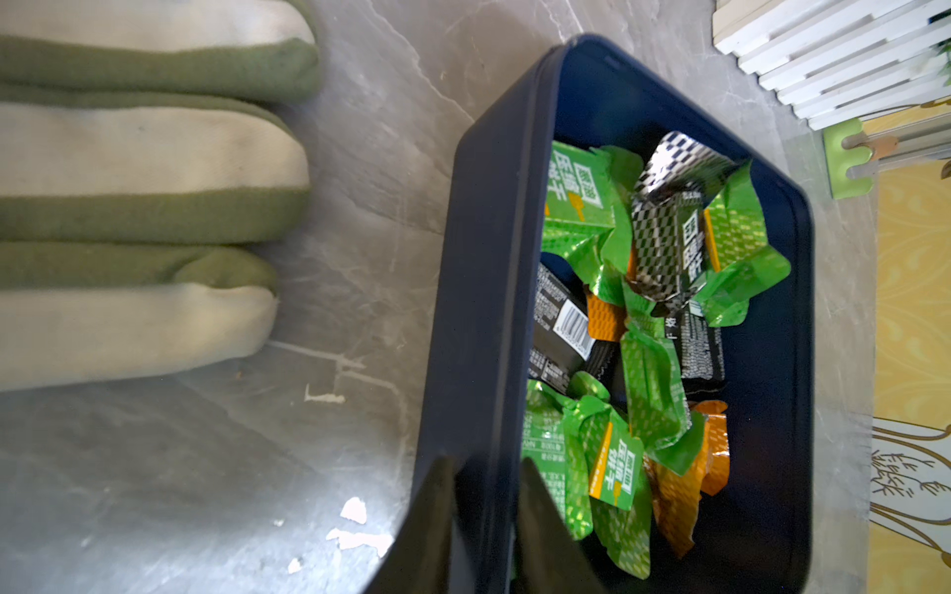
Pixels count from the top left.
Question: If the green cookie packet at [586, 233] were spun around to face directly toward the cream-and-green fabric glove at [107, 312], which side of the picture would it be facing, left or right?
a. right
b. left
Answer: b

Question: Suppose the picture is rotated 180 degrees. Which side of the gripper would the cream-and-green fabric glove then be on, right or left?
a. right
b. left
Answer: a

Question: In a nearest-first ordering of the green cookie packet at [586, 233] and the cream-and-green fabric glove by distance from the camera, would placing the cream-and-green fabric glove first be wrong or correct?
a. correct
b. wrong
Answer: a

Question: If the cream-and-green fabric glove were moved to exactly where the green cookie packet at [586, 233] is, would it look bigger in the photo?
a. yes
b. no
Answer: b

